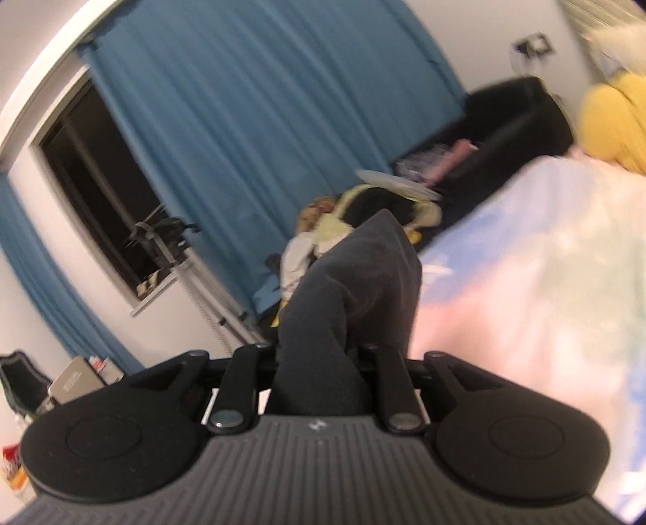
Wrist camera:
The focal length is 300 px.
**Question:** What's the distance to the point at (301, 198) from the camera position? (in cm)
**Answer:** The camera is 154.7 centimetres from the point at (301, 198).

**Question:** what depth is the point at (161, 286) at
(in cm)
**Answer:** Maybe 162.9 centimetres.

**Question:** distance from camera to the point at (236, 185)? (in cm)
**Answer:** Looks like 146.9 centimetres.

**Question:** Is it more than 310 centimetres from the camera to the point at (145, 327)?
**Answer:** No

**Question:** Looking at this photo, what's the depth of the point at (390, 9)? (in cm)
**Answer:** Around 126.1 centimetres.

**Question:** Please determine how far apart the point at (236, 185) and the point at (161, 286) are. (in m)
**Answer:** I'd say 0.770 metres.

